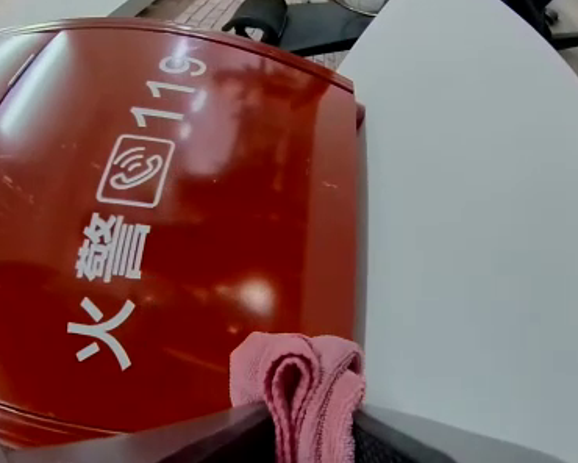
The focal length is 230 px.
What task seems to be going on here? Wiping a red surface with a cloth.
Need depth of the pink cloth @ (x=303, y=415) from the camera. I need it in centimetres. Reply in plain English. Somewhere near 7.0 centimetres.
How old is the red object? Can't tell from the photo.
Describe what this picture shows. A gripper holds a folded pink cloth against a shiny red object with white Chinese characters, a phone symbol and the number 119, beside a plain white surface.
